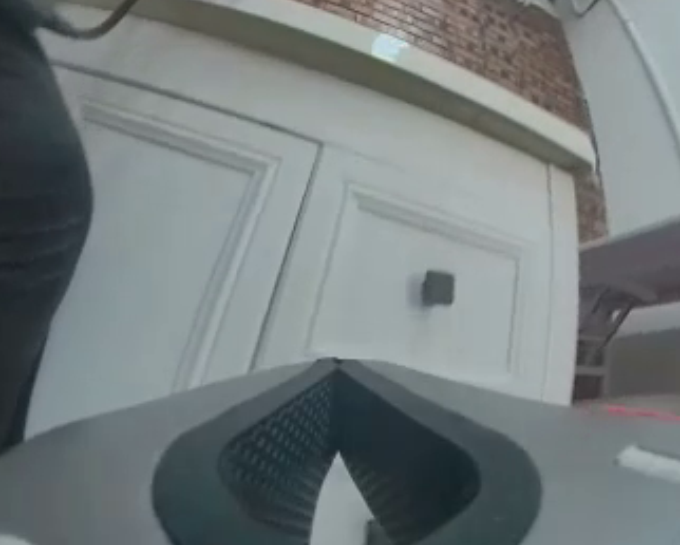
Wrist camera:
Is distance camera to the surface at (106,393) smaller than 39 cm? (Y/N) Y
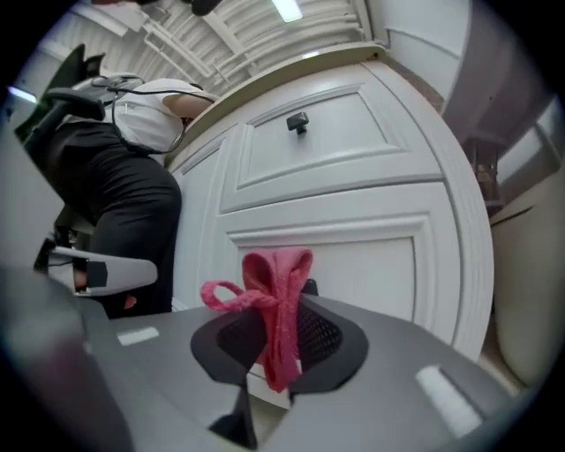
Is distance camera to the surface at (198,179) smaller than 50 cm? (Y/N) Y
